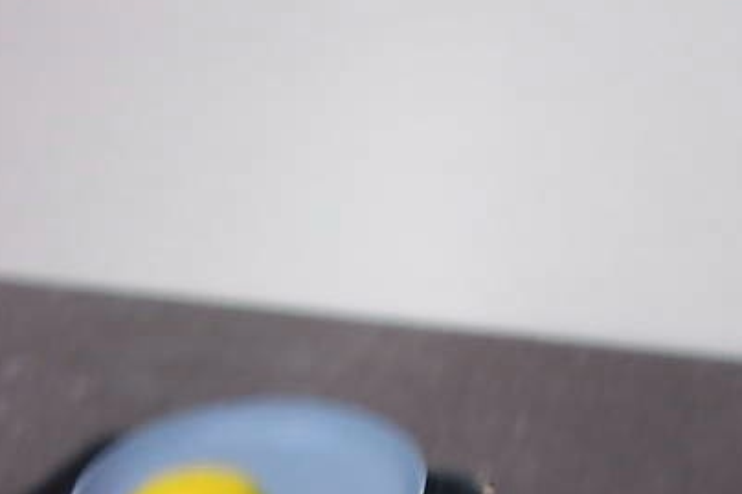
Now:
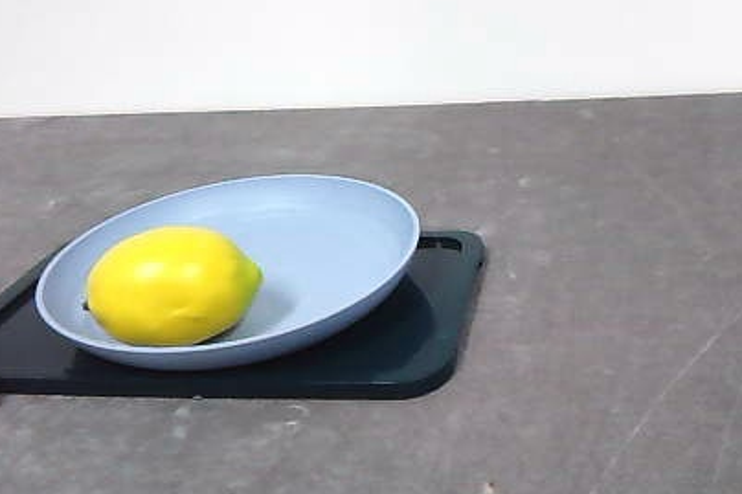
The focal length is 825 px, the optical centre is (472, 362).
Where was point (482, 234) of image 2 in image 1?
[479, 480]
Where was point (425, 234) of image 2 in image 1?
[428, 480]
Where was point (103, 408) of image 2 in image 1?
out of view
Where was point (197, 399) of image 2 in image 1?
out of view
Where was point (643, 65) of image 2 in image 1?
[636, 321]
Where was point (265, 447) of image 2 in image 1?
out of view
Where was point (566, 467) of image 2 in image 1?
out of view
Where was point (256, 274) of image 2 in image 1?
out of view
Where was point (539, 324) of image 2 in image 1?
out of view
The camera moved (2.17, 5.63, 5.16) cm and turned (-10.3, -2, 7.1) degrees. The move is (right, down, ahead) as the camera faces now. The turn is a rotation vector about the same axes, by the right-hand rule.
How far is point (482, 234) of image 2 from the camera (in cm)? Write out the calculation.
Match in image 1: (479, 480)
Lens distortion: small
Without the rotation = (479, 480) rotated by (10.3, 2, -7.1) degrees = (513, 328)
Shift in y = 328 - 234 = 94 px
Pixels from centre = 328 - 362 = -34 px
Depth = (focal length × move down - pixels from centre × move ahead) / shift = (825 × 5.63 - (-34) × 5.16) / 94 = (4644.75 - (-175.44)) / 94 = 4820.19 / 94 = 51.3 cm
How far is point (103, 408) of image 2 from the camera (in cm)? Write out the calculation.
Match in image 1: out of view, so can't triangulate
Estimated depth ≈ 38.5 cm
